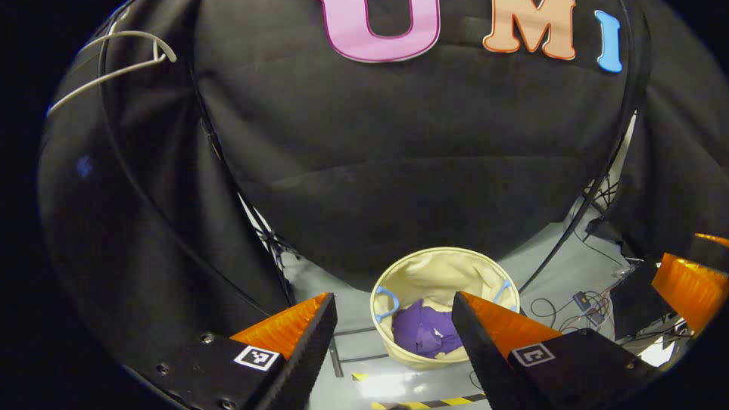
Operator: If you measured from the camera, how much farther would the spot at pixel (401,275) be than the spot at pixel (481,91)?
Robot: 17.9 centimetres
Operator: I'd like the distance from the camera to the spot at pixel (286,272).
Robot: 108.3 centimetres
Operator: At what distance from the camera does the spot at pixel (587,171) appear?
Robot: 58.7 centimetres
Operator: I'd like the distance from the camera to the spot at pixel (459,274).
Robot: 66.0 centimetres
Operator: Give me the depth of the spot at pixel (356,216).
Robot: 70.9 centimetres
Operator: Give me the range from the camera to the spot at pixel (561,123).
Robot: 48.5 centimetres
